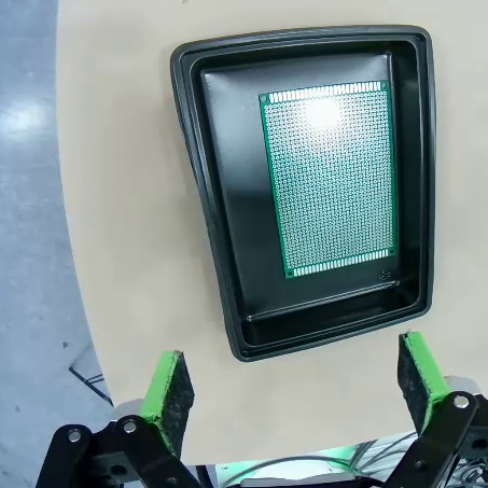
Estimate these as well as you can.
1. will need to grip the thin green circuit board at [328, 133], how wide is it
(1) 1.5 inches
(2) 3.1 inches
(2)
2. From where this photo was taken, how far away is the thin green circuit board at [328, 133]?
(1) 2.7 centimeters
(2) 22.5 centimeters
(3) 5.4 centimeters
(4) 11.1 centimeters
(2)
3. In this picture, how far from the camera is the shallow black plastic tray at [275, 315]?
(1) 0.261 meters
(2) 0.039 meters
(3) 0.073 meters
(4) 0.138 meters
(1)
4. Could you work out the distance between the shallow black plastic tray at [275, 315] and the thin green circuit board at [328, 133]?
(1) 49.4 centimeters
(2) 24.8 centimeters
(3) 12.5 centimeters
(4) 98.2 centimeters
(3)
